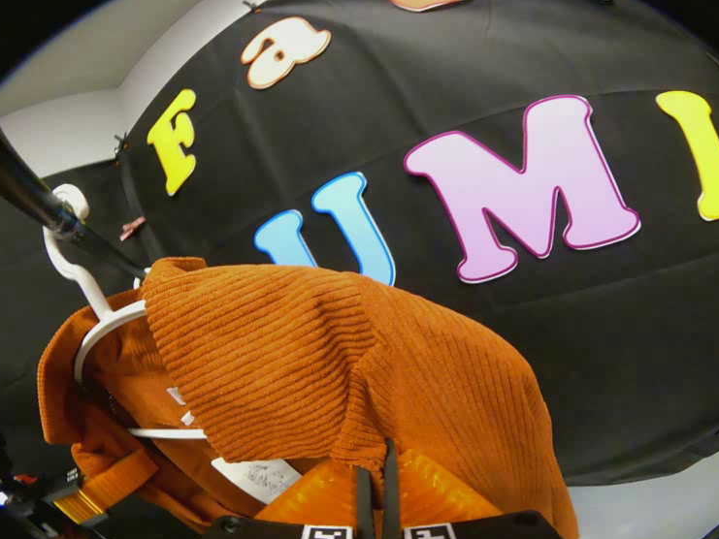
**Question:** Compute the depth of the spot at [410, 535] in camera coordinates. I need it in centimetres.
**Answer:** ~5.2 cm

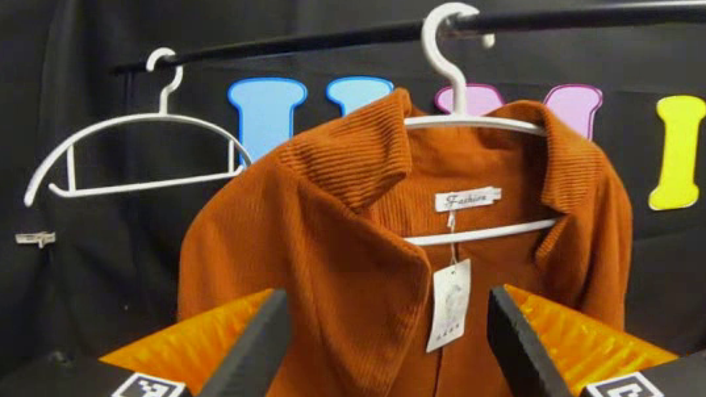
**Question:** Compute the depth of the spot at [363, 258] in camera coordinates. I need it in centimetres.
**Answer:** ~27.0 cm

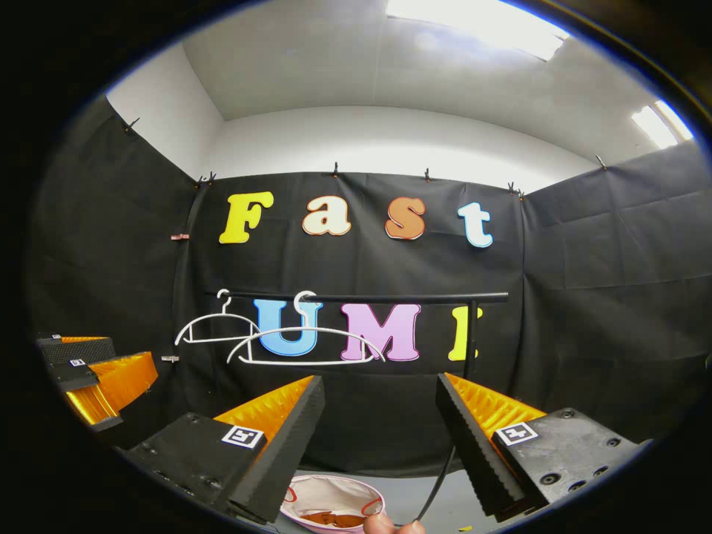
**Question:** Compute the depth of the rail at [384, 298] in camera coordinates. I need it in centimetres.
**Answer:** ~43.3 cm

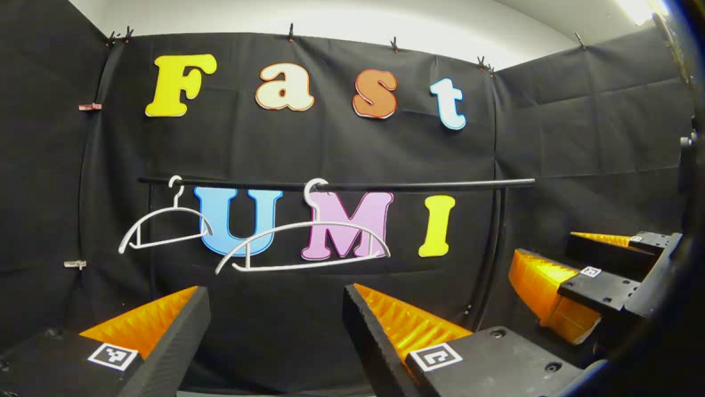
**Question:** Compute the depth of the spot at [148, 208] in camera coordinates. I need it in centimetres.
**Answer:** ~85.7 cm

